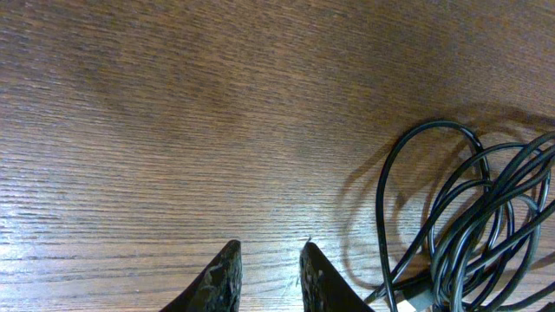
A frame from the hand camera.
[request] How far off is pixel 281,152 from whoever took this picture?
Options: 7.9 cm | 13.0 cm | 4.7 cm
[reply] 13.0 cm
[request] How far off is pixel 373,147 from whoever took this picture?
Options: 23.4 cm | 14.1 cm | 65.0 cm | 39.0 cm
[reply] 14.1 cm
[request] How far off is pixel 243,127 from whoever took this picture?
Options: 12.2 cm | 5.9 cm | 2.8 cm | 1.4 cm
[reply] 12.2 cm
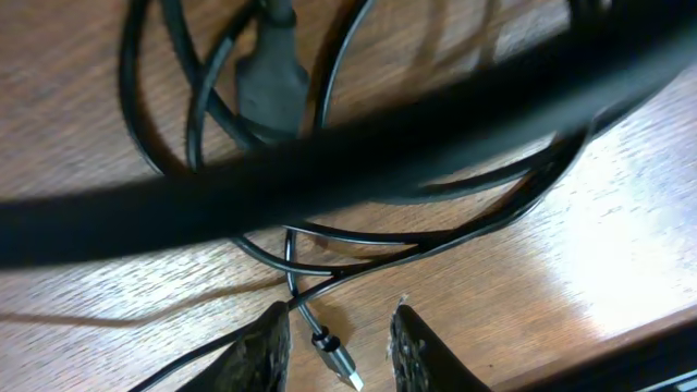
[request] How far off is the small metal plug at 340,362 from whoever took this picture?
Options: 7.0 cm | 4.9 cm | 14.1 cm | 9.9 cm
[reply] 14.1 cm
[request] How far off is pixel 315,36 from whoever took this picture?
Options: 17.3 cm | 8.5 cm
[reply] 8.5 cm
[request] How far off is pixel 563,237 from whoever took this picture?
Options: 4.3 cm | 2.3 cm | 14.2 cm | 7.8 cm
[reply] 14.2 cm
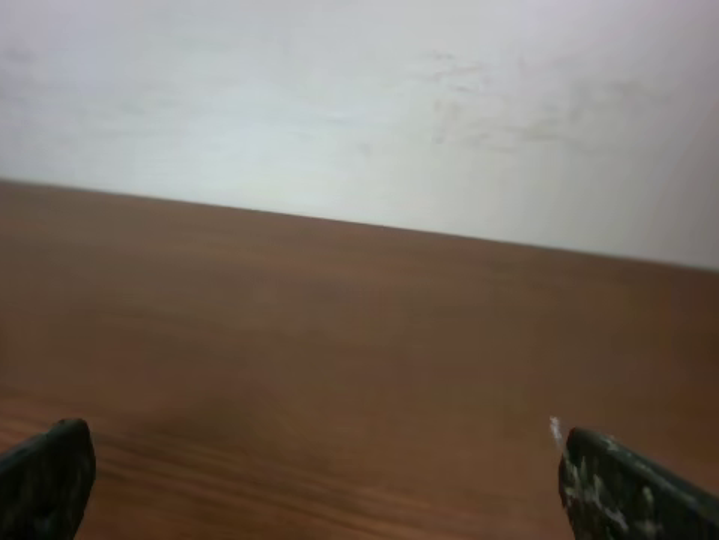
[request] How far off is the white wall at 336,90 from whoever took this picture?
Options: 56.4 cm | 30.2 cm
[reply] 56.4 cm
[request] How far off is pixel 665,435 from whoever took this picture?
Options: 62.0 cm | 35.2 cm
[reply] 35.2 cm
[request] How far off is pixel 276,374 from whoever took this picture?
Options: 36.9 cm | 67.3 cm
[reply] 36.9 cm
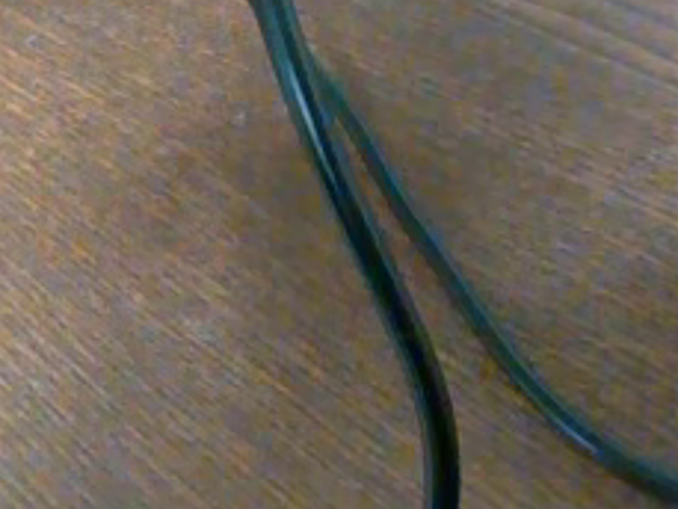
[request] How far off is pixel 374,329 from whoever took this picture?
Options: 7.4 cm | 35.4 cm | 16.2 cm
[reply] 16.2 cm
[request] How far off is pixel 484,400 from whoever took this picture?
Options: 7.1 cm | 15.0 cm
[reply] 15.0 cm
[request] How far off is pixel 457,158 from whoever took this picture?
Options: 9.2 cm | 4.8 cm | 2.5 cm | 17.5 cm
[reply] 17.5 cm
